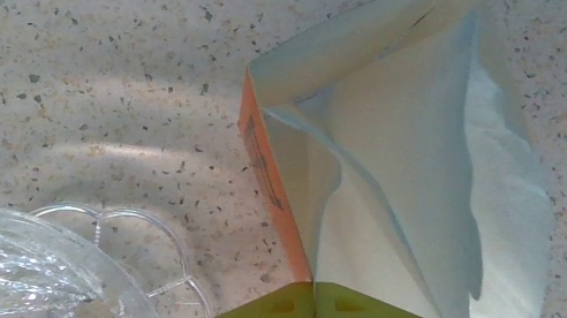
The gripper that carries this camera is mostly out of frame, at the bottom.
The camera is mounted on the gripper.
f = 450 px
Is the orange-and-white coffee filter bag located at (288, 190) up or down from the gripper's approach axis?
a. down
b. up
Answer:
a
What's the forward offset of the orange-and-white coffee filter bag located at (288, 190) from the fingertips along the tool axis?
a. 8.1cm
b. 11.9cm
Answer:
a
